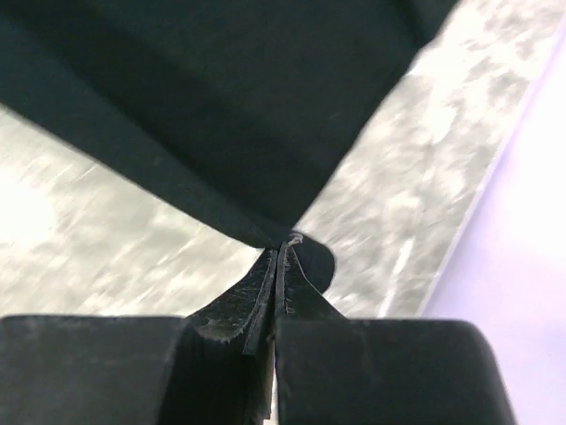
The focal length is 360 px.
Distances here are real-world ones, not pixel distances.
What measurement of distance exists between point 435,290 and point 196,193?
215 millimetres

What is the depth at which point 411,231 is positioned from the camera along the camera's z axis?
0.976 feet

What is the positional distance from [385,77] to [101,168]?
21.2 cm

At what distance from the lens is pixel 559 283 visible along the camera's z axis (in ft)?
0.996

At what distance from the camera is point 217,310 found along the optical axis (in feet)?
0.275

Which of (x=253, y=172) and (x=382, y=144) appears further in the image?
(x=382, y=144)

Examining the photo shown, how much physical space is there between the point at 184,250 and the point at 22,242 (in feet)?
0.329

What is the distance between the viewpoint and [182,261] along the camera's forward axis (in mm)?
259

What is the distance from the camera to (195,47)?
23.9 cm

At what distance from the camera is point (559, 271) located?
30.3 centimetres

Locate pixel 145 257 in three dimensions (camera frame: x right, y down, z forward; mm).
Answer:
(-95, 31, 253)

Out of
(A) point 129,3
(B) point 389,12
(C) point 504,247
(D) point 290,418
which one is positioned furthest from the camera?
(C) point 504,247

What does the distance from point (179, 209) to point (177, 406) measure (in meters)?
0.228

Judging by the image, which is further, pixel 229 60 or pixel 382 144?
pixel 382 144

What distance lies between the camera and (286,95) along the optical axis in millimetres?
257

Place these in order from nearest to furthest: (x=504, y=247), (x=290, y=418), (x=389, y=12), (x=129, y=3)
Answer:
(x=290, y=418), (x=129, y=3), (x=389, y=12), (x=504, y=247)

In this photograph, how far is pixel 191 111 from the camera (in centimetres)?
24.4

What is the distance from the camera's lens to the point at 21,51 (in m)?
0.211

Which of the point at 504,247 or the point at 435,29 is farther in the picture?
the point at 504,247

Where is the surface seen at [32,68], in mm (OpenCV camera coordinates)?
(-143, -82, 208)

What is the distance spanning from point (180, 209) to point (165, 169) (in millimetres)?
29

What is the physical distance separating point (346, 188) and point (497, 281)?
15.9cm

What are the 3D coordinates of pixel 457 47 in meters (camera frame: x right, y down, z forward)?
(0.140, -0.132, 0.285)
